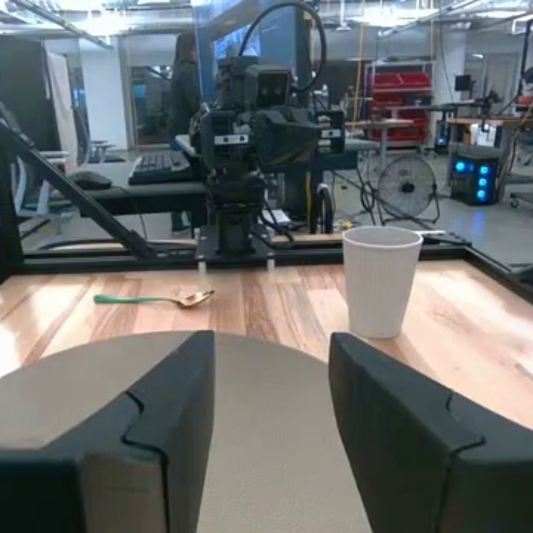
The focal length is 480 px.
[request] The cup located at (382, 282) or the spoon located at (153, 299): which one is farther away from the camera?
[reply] Looks like the spoon.
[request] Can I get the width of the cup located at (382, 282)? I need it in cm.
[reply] Best guess: 6.7 cm.
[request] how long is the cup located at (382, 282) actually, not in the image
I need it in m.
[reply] Approximately 0.122 m.
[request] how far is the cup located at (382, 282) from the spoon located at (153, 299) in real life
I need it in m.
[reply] ~0.303 m
